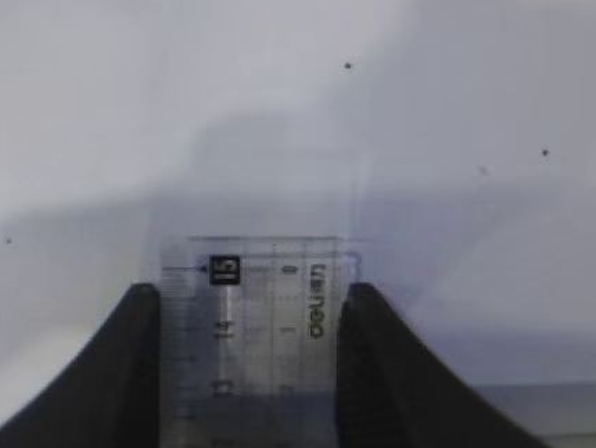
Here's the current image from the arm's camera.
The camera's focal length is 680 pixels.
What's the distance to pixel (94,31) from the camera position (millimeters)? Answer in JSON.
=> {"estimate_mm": 112}
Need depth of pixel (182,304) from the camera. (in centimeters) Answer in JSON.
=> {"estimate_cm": 11.5}
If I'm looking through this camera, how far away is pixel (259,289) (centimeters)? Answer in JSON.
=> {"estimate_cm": 11.5}
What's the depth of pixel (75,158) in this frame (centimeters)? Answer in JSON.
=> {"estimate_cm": 11.6}
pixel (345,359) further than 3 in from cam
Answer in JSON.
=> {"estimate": true}
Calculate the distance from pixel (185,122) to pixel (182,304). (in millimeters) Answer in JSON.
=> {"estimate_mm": 31}
